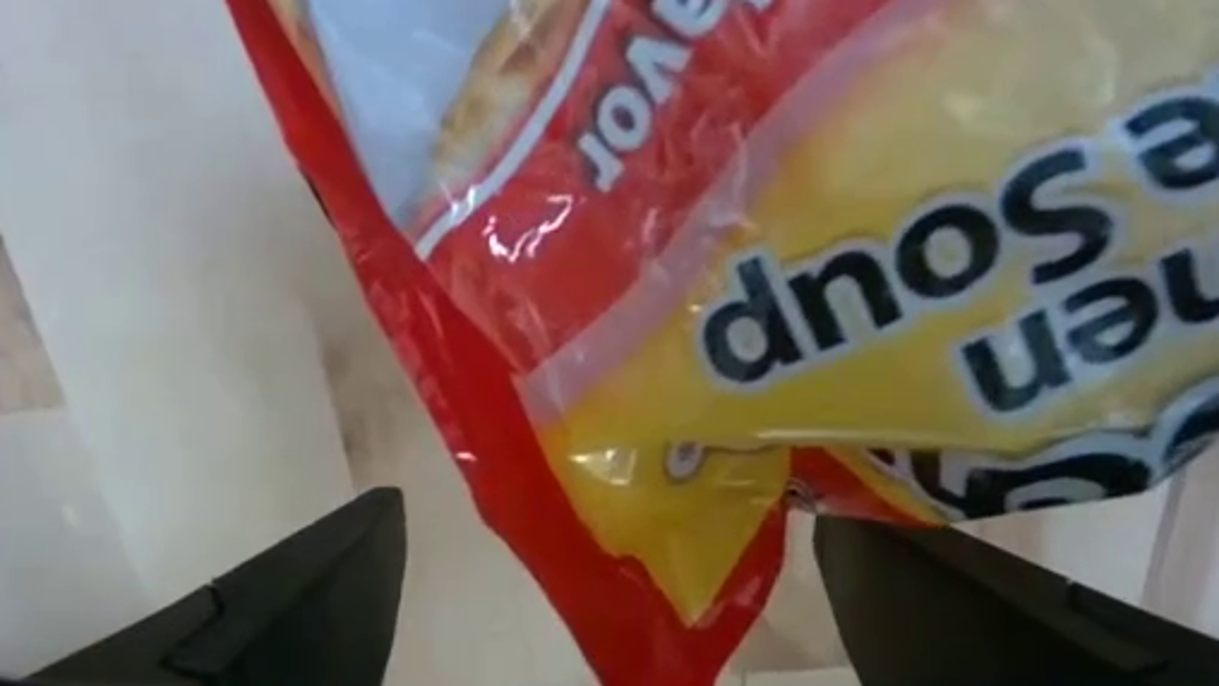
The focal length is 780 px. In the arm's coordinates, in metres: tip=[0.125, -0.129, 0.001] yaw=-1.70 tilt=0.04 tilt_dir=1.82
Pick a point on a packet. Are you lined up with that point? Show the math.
Packet: pixel (826, 221)
Where the gripper would land: (623, 522)
Error right in the picture ≈ 0.011 m
Error up in the picture ≈ 0.049 m
Picture right, in the arm's axes = (cos(yaw), sin(yaw)) = (cos(-1.70), sin(-1.70)) = (-0.129, -0.992)
Picture up, in the arm's axes = (-sin(yaw), cos(yaw)) = (0.992, -0.129)
Move = error right * picture right + error up * picture up = 0.011 * (-0.129, -0.992) + 0.049 * (0.992, -0.129) = (0.047, -0.017) m
Target = tip + move = (0.125, -0.129) + (0.047, -0.017) = (0.172, -0.146) m
Distance to move = sqrt(0.047^2 + (-0.017)^2) = 0.050 m
Lined up (within 0.02 m)? 0.050 >= 0.02, so no
